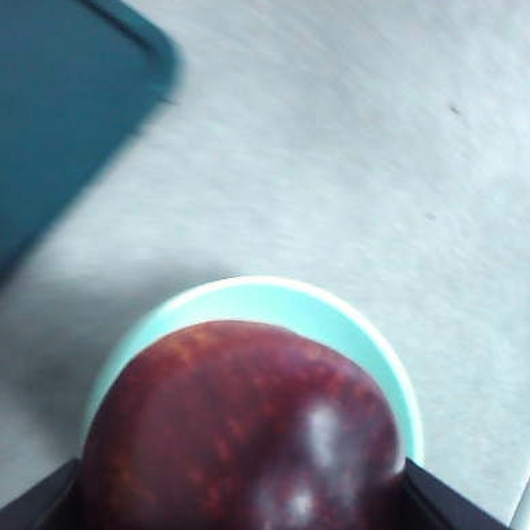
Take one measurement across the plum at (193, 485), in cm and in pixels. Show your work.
True size ~ 5.4 cm
Opposite edges: (79, 485), (399, 485)
Apparent size = 399 - 79 = 320 px
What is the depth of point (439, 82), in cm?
36.6
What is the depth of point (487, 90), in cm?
37.2
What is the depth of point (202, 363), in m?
0.10
